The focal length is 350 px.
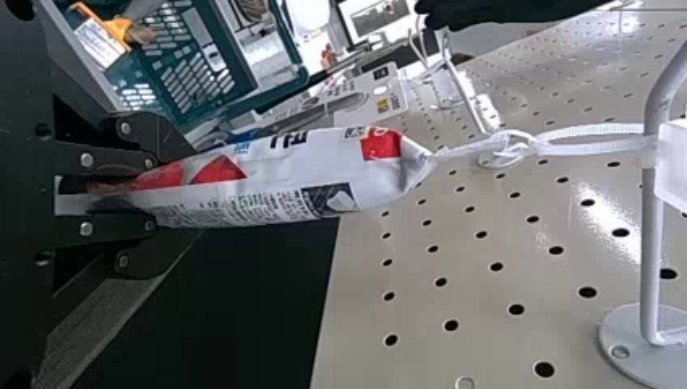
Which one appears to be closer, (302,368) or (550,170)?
(302,368)

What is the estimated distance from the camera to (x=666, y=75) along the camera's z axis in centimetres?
7.7

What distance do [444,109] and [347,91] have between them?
190mm

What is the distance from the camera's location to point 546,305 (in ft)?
0.487

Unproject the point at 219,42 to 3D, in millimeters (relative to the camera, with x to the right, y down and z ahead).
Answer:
(-187, -217, 505)

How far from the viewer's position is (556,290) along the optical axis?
152 millimetres

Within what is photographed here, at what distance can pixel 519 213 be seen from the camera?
0.676 ft

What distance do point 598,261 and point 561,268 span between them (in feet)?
0.050

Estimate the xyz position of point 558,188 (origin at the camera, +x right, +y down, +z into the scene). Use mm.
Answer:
(126, -2, 210)

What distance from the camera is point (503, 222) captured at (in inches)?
8.05

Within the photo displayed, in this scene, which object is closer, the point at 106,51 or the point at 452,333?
the point at 452,333

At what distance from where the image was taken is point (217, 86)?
537mm

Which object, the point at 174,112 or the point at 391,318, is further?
the point at 174,112

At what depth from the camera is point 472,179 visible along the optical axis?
261 millimetres

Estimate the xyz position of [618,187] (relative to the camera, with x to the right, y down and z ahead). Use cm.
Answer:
(14.6, -0.3, 19.0)

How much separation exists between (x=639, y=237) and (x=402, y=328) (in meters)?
0.115

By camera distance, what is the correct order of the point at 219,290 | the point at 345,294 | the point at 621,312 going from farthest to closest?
1. the point at 219,290
2. the point at 345,294
3. the point at 621,312

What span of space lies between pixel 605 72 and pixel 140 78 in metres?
0.592

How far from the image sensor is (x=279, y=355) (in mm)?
190

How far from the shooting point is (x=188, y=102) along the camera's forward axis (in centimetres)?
55.3

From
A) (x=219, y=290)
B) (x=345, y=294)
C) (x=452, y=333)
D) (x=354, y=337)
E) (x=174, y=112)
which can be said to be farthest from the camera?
(x=174, y=112)

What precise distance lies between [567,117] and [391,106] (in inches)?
5.95

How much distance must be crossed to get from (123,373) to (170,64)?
0.445 m
